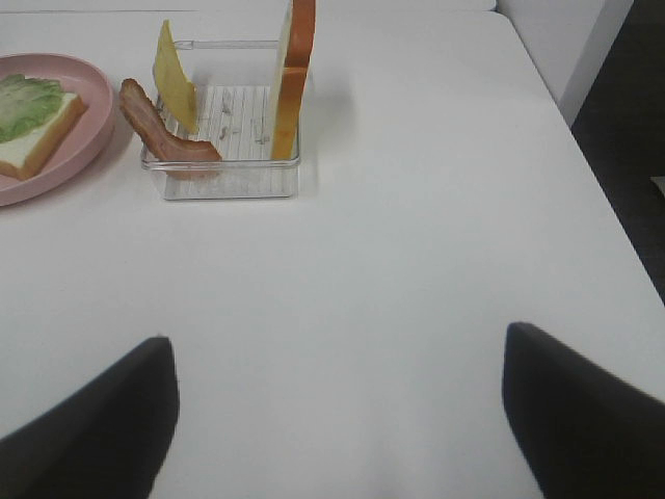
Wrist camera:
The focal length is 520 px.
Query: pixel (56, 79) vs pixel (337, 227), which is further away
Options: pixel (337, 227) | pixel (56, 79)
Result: pixel (56, 79)
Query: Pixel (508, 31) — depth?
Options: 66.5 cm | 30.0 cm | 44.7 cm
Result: 66.5 cm
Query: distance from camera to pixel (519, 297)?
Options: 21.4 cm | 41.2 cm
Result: 41.2 cm
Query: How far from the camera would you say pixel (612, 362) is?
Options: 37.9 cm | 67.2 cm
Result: 37.9 cm
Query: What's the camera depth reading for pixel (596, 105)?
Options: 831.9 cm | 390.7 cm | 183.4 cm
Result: 183.4 cm
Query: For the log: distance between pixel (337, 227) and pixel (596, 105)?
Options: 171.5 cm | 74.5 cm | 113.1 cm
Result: 171.5 cm
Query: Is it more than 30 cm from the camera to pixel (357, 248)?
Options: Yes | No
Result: Yes
